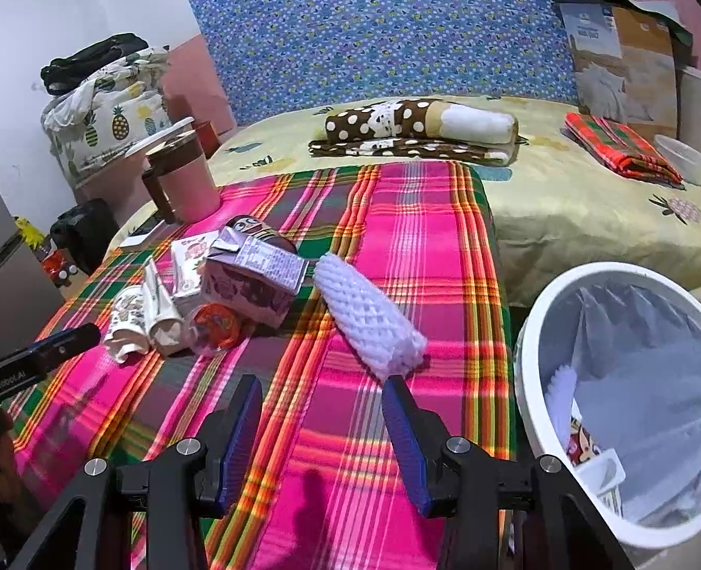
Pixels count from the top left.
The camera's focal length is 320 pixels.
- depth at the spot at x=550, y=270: 48.4 cm
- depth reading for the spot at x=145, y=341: 24.8 cm
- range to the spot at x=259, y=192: 48.5 cm
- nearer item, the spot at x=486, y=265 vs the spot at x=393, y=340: The spot at x=393, y=340
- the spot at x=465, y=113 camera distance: 59.7 cm
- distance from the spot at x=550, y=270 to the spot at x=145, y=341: 58.7 cm
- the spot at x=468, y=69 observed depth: 106.3 cm
